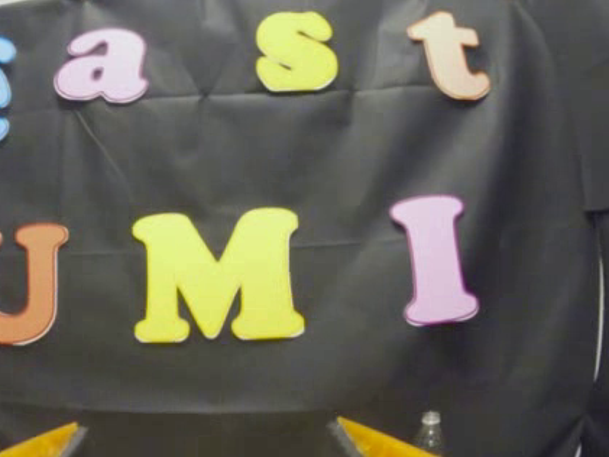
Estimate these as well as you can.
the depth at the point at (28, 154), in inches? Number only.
37.2
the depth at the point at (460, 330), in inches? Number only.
39.4
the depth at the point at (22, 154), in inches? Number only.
37.1
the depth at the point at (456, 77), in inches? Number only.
46.9
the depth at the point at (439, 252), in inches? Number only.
41.1
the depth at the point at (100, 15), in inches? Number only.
41.6
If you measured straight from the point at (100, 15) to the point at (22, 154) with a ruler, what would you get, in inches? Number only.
19.4
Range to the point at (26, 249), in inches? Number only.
35.8
